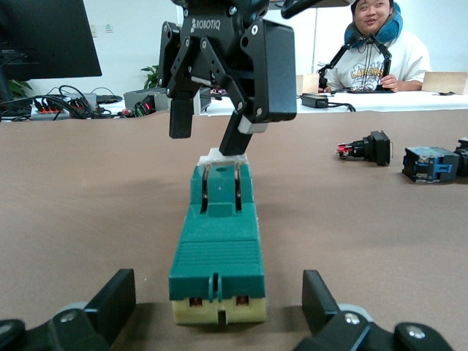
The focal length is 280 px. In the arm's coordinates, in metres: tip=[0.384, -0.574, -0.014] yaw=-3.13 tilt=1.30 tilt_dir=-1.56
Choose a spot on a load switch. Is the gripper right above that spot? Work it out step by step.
Load switch: pixel (217, 257)
Where the gripper would land: (218, 285)
Error right in the picture ≈ 0.002 m
Error up in the picture ≈ -0.017 m (as if seen from straight overhead; perspective puts the point's pixel above the landing spot)
Picture right, in the arm's axes = (cos(yaw), sin(yaw)) = (cos(-3.13), sin(-3.13)) = (-1.000, -0.012)
Picture up, in the arm's axes = (-sin(yaw), cos(yaw)) = (0.012, -1.000)
Move = error right · picture right + error up · picture up = 0.002 · (-1.000, -0.012) + (-0.017) · (0.012, -1.000) = (-0.002, 0.017) m
New position = tip + move = (0.384, -0.574) + (-0.002, 0.017) = (0.382, -0.557) m
Length of the move = √((-0.002)² + 0.017²) = 0.017 m
Lined up (within 0.02 m)? 0.017 < 0.02, so yes
